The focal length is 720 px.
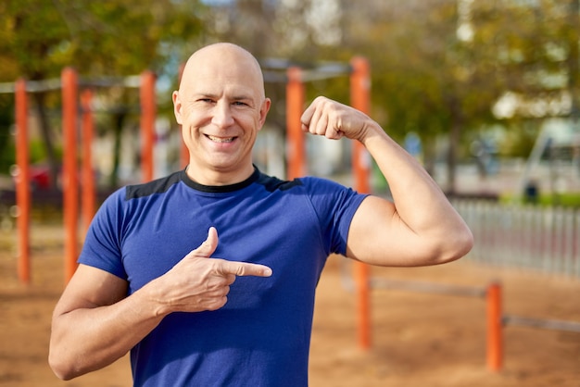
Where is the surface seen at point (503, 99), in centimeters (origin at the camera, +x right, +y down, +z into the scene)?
(563, -248, 1905)

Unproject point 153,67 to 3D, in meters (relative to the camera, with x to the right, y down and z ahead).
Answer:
(-3.32, -3.07, 17.53)

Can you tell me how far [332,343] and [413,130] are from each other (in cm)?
1916

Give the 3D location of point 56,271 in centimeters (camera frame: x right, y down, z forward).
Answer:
(-319, 107, 989)

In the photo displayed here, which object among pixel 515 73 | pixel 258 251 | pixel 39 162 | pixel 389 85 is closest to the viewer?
pixel 258 251

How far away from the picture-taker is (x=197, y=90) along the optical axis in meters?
1.72

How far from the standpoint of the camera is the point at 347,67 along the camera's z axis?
246 inches

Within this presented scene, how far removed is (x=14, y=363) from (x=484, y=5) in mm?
11689

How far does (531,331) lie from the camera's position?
679 cm

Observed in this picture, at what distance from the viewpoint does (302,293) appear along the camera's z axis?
1745 mm

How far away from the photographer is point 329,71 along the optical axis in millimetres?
6664

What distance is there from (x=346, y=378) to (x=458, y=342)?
1.49 metres

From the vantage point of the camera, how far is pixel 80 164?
26.9 m

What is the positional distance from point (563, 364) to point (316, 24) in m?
16.3

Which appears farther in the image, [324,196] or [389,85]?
[389,85]

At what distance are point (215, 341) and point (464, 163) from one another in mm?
45722

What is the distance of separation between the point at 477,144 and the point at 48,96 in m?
20.5

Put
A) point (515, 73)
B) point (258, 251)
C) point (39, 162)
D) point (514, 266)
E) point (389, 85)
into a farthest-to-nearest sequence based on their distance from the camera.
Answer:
point (39, 162)
point (389, 85)
point (515, 73)
point (514, 266)
point (258, 251)

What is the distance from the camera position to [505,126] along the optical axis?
77.7 ft

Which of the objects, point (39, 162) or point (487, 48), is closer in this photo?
point (487, 48)

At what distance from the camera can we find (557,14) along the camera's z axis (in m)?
13.0

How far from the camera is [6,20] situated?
7047 millimetres

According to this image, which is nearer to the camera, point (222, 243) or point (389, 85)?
point (222, 243)
